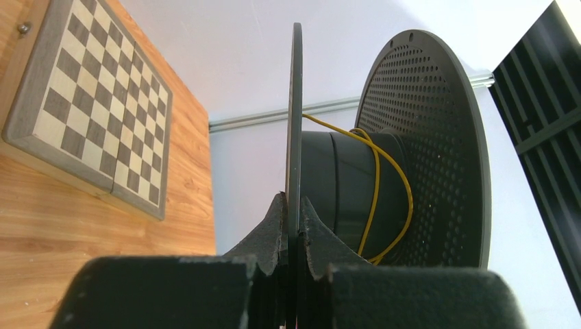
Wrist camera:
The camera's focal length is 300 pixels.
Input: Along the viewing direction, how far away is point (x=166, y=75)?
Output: 69 cm.
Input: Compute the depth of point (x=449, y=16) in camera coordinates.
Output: Somewhere near 71 cm.
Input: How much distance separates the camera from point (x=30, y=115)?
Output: Its depth is about 29 cm.
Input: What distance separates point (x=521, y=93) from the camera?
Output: The camera is 239 cm from point (x=521, y=93).
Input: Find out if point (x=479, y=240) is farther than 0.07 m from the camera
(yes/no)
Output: yes
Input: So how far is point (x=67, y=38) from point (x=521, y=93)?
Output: Approximately 297 cm.
